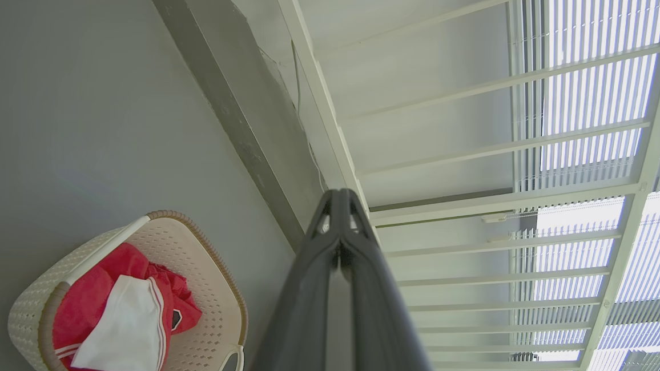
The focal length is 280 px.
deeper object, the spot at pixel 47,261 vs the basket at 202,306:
basket at 202,306
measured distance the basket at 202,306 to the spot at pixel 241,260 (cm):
21
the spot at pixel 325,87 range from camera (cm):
77
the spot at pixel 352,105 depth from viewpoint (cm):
103
